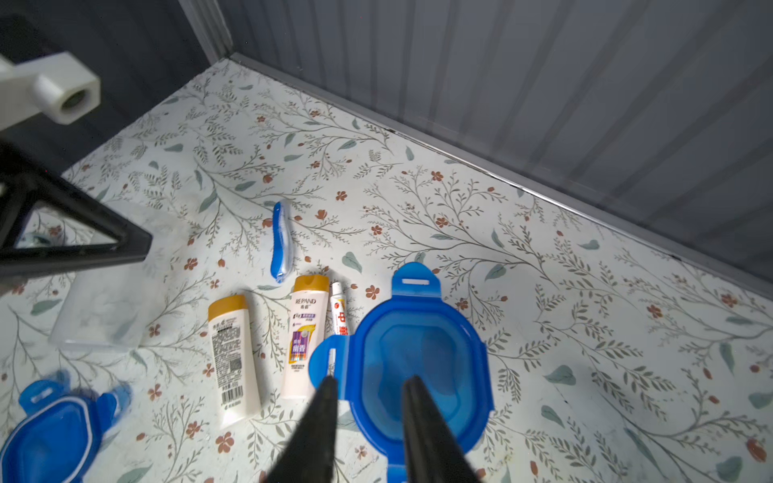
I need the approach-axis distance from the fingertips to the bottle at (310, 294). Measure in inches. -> Approximately 7.2 inches.
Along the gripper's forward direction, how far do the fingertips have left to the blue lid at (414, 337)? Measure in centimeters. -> About 6.5 centimeters.
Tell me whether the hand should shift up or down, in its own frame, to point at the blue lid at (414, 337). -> Shift down.
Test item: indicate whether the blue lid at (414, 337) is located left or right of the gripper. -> Easy: right.
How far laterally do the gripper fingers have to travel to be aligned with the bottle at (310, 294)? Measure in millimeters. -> 75 millimeters left or so.
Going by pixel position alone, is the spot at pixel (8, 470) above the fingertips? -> No.
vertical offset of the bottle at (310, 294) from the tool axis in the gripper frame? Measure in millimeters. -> You'd move 102 millimeters down.
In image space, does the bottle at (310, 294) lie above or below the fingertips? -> The bottle at (310, 294) appears above the fingertips in the photo.
